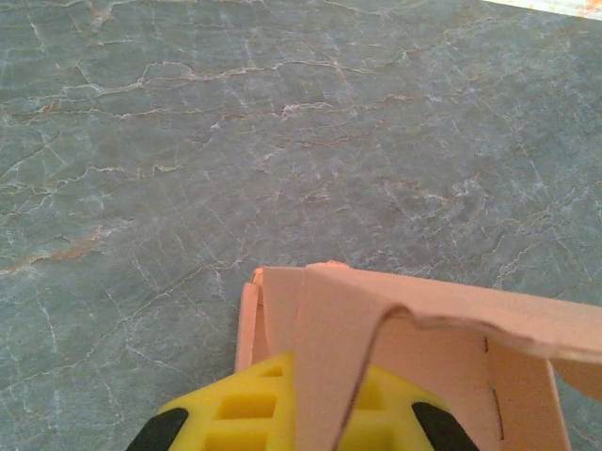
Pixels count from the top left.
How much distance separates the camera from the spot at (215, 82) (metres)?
about 0.25 metres
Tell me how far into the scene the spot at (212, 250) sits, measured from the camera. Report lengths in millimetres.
about 203 millimetres
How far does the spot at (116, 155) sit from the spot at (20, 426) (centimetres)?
about 14 centimetres
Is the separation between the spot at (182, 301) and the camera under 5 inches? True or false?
false
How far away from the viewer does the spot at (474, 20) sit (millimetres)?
about 354 millimetres
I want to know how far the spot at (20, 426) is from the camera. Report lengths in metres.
about 0.15 metres
